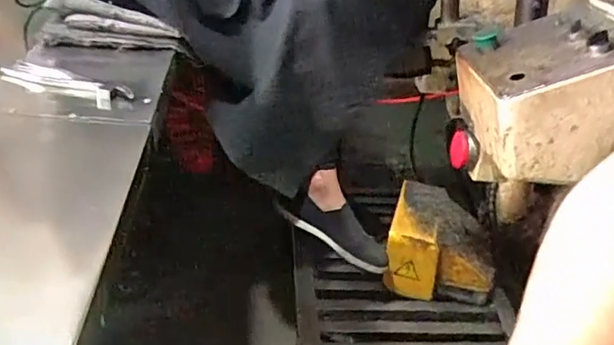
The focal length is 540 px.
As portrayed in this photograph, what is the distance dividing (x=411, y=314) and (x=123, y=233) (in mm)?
590

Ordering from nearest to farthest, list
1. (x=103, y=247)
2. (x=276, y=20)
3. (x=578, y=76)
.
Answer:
(x=578, y=76)
(x=103, y=247)
(x=276, y=20)

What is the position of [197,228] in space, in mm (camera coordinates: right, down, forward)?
(-219, 113, 1087)

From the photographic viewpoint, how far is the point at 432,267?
3.545 feet

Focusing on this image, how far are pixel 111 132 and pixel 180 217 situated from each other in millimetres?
394

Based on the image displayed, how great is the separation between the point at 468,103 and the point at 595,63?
21.0cm

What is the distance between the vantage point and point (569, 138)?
0.745m

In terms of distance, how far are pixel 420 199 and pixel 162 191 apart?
1.780 feet

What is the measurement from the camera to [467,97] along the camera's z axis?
894 millimetres

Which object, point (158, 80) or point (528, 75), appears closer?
point (528, 75)

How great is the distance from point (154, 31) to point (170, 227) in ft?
1.229

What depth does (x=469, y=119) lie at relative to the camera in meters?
0.903

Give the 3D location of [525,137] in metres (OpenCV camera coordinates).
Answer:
(0.301, -0.048, 0.747)

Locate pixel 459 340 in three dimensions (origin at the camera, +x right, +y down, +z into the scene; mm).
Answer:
(295, 324, 1051)

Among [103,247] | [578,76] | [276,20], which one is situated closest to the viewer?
[578,76]

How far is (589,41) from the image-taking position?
756 mm

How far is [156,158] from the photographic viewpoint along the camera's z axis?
0.990m

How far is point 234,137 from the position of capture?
100.6cm

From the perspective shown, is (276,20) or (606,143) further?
(276,20)

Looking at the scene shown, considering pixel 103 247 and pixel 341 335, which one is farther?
pixel 341 335

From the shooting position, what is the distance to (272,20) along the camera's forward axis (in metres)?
1.015

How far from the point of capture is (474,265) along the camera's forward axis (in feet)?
3.593

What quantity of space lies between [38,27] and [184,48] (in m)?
0.234
